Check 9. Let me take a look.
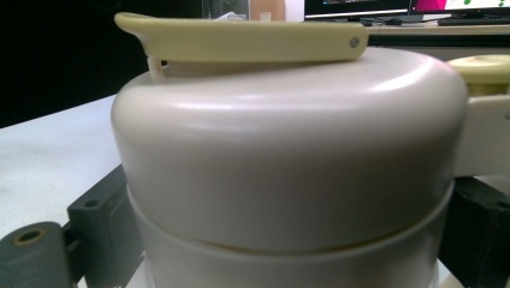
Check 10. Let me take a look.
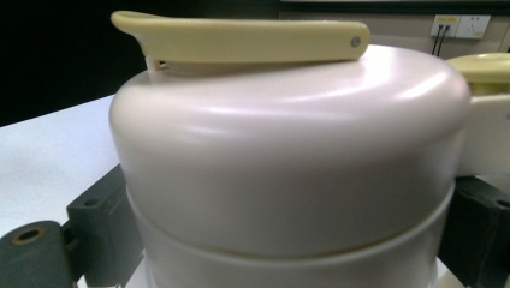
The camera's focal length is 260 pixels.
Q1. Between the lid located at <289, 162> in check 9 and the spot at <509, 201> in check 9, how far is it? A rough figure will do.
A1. 6 cm

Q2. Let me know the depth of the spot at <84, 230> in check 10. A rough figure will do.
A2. 6 cm

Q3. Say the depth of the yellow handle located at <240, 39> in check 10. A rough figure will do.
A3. 5 cm

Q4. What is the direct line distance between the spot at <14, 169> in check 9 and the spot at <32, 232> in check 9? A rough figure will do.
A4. 36 cm

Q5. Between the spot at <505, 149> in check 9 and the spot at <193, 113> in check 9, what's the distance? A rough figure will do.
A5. 8 cm

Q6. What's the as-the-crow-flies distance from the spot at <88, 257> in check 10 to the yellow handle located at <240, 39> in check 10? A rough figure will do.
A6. 6 cm

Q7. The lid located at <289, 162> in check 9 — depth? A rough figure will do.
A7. 4 cm

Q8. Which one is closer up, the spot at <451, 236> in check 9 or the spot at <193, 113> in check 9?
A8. The spot at <193, 113> in check 9

